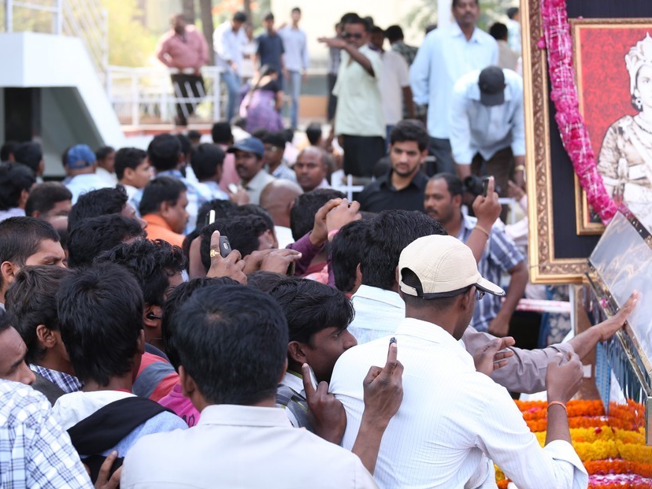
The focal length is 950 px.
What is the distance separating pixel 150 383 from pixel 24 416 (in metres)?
0.83

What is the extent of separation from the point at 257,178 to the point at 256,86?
180 inches

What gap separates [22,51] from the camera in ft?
31.1

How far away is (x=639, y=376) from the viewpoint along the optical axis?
335cm

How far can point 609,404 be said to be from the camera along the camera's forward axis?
4.38m

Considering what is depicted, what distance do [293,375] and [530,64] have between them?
2.87 meters

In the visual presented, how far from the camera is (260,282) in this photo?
10.6 ft

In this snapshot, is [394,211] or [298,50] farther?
[298,50]

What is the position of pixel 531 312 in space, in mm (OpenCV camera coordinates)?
(1370, 452, 6338)

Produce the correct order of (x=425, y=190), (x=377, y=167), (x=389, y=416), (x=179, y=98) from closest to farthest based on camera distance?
(x=389, y=416) < (x=425, y=190) < (x=377, y=167) < (x=179, y=98)

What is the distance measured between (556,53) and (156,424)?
347 cm

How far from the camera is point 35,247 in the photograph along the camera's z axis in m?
3.88

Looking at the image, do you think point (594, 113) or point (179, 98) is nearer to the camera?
point (594, 113)

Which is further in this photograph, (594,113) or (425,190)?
(425,190)

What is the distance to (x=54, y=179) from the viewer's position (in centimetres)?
1233

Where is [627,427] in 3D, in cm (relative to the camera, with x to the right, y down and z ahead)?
(120, 73, 377)

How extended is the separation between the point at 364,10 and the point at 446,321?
23.8 m

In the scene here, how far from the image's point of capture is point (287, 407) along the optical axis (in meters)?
2.66

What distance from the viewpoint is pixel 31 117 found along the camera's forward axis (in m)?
10.2

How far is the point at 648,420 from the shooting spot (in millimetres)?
3056

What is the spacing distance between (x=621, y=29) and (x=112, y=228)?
2913 mm

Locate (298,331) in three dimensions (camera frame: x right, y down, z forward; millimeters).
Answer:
(-82, 262, 2891)

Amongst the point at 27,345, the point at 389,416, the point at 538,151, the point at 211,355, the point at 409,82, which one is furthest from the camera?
the point at 409,82
